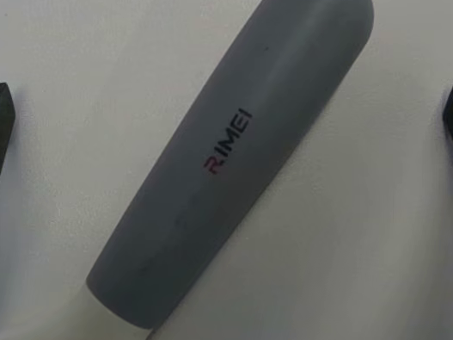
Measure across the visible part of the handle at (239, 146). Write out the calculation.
Real span ≈ 2.3 cm
Edges: (187, 111), (276, 172)
Apparent span = √((276 − 187)² + (172 − 111)²) = 108 px
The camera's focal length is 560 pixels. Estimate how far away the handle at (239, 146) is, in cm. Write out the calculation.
Depth = focal length × real span / apparent span = 560 × 2.3 / 108 = 11.9 cm
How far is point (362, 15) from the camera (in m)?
0.118
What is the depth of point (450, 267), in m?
0.130
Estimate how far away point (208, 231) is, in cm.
11.7
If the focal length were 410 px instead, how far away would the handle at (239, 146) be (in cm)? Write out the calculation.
Depth = focal length × real span / apparent span = 410 × 2.3 / 108 = 8.7 cm
